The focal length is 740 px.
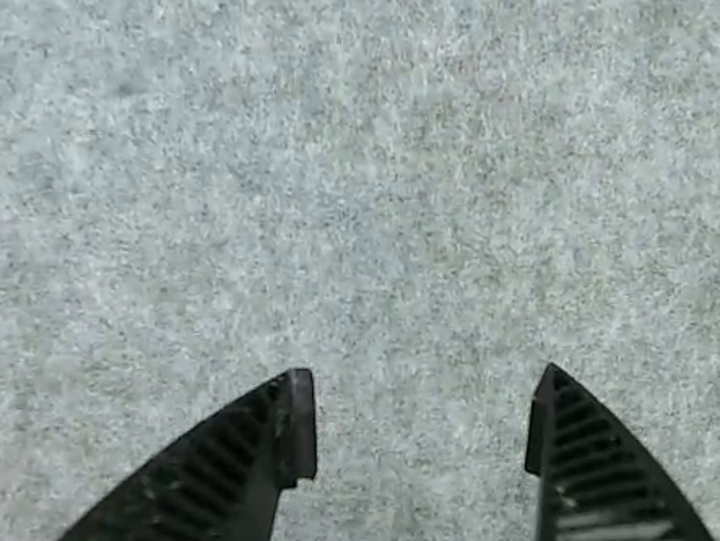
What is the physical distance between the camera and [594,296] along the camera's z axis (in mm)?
233

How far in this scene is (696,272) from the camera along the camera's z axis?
0.238 metres

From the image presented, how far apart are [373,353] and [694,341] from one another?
0.336 feet

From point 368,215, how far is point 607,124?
0.083 m

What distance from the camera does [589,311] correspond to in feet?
0.763

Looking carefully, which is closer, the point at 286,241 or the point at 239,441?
the point at 239,441

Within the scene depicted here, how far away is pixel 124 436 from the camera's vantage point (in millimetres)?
212

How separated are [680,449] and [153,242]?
0.568 ft

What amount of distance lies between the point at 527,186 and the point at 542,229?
15 mm

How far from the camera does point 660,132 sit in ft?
0.791

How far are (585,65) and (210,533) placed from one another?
19.9 centimetres

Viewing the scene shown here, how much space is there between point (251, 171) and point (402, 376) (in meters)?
0.077

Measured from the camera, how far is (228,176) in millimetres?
222

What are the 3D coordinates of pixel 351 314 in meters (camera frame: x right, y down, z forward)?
(-0.002, 0.013, 0.222)

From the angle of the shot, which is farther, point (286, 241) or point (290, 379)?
point (286, 241)

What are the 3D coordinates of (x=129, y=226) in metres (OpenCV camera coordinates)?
(-0.069, -0.013, 0.218)

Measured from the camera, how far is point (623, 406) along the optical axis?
0.231m

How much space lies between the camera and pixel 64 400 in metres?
0.212

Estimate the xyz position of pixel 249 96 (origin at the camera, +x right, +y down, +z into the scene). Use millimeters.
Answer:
(-34, -53, 225)

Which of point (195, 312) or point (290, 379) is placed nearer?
point (290, 379)

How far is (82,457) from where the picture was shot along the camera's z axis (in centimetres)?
21.1
